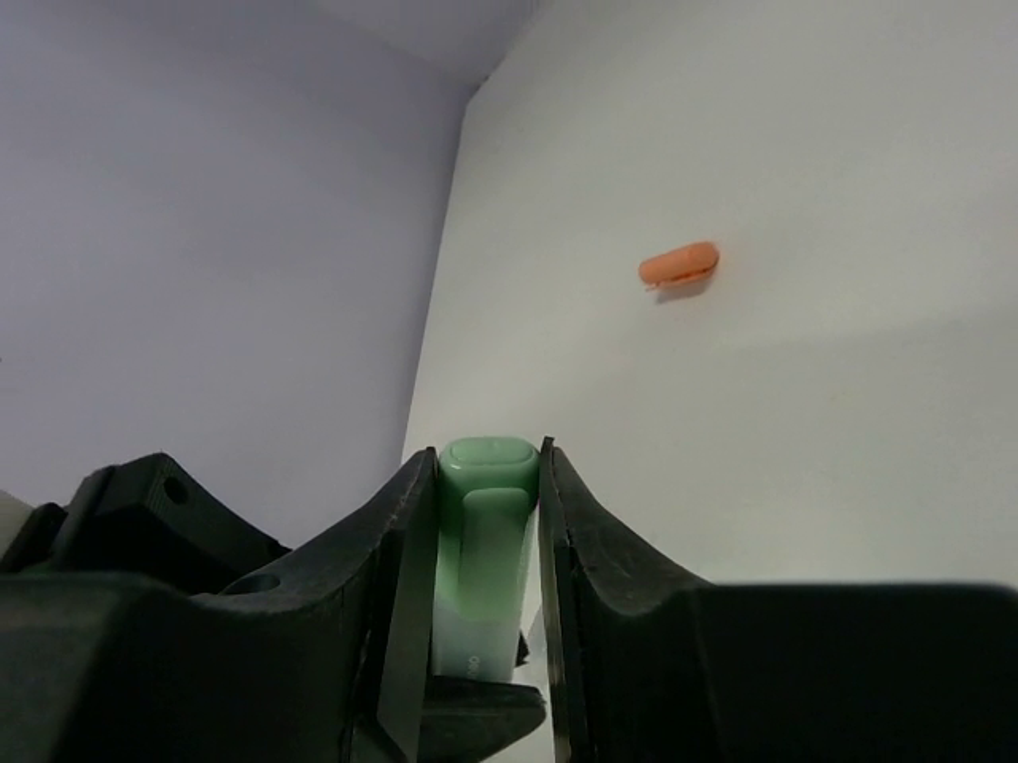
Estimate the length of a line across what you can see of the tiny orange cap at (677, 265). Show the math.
True span ≈ 4.4 cm
Edge pixels: (639, 275), (718, 256)
Span in the image = √((718 − 639)² + (275 − 256)²) = 81 px
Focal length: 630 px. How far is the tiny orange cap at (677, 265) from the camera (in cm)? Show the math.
Depth = focal length × true span / span in the image = 630 × 4.4 / 81 = 34.2 cm
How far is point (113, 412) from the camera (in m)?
0.604
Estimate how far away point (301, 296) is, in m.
0.699
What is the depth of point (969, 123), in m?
0.225
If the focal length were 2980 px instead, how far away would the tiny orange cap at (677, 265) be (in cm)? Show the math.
Depth = focal length × true span / span in the image = 2980 × 4.4 / 81 = 161.9 cm
